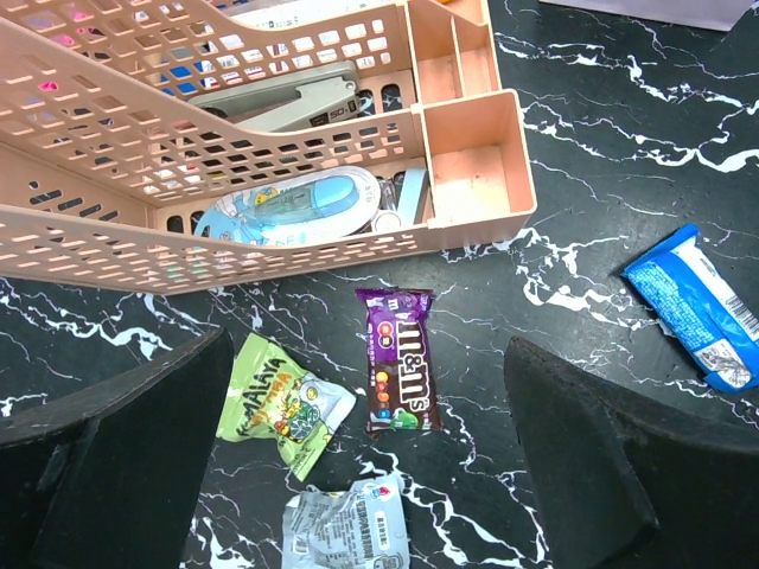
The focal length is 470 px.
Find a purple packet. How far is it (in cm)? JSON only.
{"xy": [401, 396], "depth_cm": 36.0}
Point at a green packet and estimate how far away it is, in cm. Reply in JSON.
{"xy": [278, 400], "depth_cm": 37.5}
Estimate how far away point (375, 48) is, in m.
0.367
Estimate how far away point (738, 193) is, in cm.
35.1
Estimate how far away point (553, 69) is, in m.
0.383
